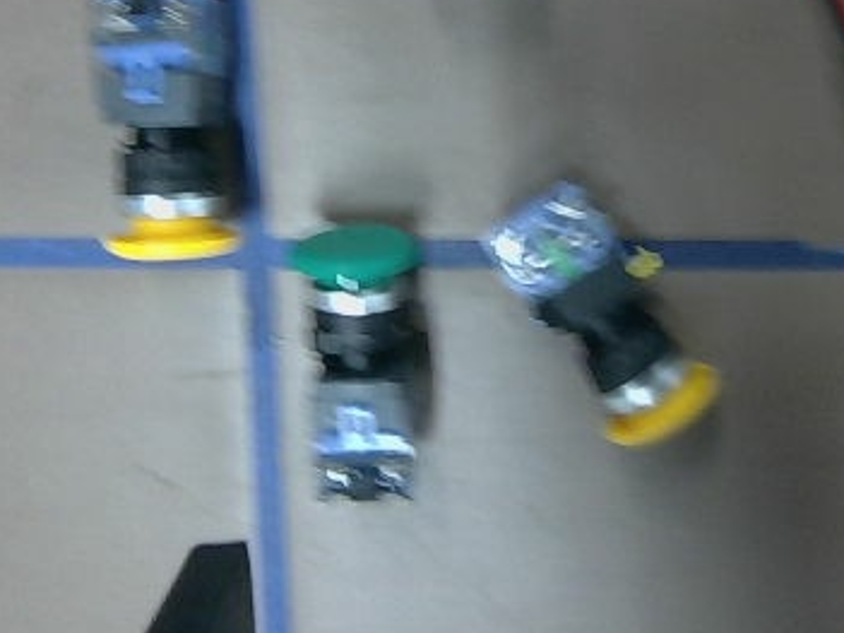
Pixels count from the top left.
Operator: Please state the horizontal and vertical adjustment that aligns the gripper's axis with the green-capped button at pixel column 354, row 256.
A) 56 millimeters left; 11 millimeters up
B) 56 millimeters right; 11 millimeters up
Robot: A
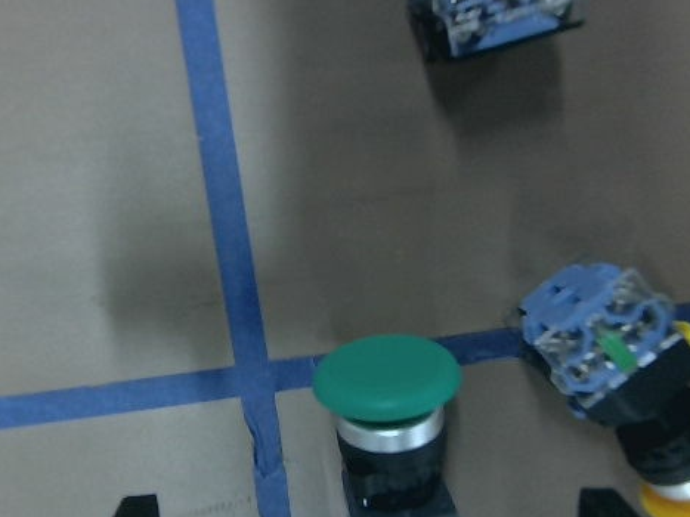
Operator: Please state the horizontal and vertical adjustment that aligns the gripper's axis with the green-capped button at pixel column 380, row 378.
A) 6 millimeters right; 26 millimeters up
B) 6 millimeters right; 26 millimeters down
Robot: A
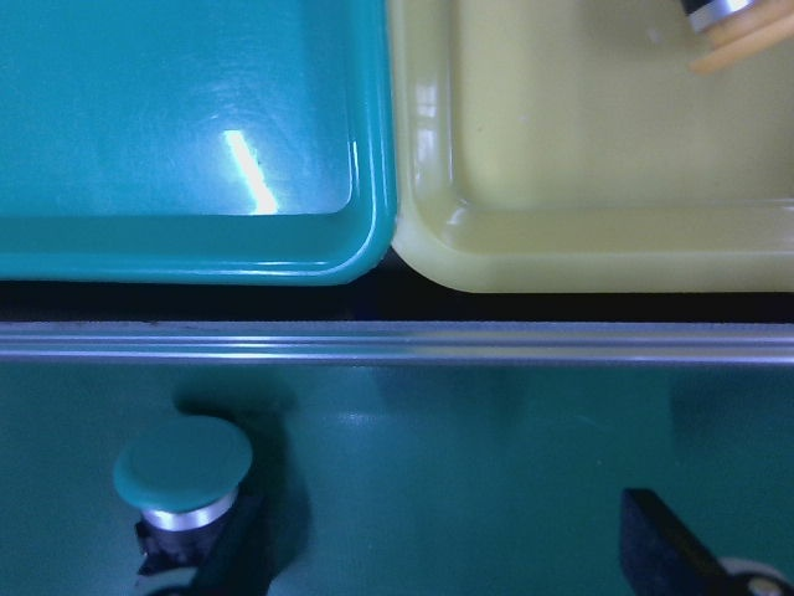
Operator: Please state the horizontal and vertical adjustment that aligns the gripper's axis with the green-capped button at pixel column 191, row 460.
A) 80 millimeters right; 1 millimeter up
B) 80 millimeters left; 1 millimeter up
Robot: B
